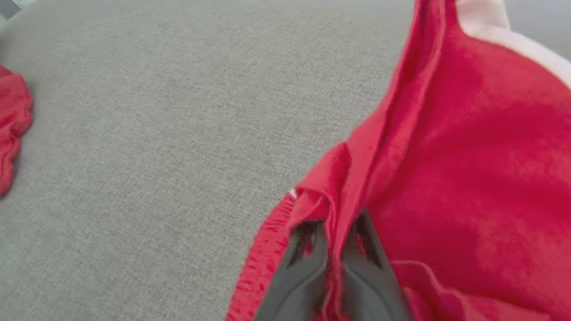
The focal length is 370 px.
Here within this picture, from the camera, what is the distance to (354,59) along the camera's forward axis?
23.1 cm

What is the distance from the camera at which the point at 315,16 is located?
0.272 meters

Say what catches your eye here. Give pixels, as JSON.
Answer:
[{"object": "red shorts", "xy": [520, 189]}]

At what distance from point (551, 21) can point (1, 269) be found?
1.935 feet

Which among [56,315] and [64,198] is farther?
[64,198]

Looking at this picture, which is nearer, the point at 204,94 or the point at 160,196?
the point at 160,196

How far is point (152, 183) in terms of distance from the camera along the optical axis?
8.96 inches

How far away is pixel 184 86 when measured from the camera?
0.269 m

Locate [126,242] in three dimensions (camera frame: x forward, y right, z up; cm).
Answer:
(21.1, -8.6, -4.6)

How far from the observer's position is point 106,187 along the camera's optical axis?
0.240 meters

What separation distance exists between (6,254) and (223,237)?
15.5cm

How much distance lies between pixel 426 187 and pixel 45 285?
216 mm

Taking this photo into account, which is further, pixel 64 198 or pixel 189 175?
pixel 64 198

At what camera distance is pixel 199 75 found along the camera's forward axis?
0.886ft

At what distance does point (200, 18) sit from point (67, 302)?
22.7 centimetres

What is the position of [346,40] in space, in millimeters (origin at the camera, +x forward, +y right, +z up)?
(244, 40, 79)

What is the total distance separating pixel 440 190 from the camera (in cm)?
13.8

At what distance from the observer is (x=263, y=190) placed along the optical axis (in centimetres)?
19.6
